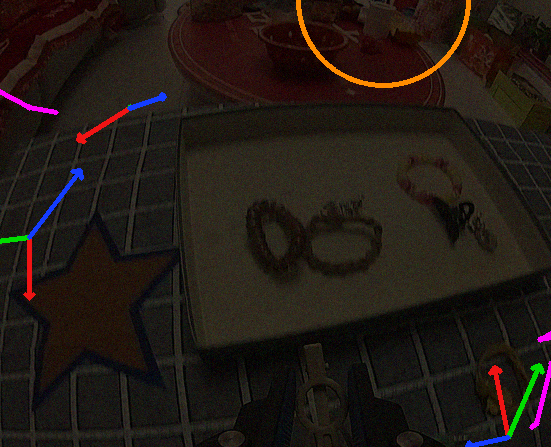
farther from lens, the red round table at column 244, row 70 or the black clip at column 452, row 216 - The red round table
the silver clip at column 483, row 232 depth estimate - 26.1 cm
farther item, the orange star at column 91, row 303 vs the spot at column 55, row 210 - The spot at column 55, row 210
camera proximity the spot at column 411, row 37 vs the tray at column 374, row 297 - The tray at column 374, row 297
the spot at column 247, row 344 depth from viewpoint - 17.7 cm
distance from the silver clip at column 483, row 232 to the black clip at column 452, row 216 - 3.9 cm
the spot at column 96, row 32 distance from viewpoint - 153.0 cm
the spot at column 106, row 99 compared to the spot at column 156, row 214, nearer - The spot at column 156, row 214
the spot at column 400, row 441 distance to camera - 6.7 cm
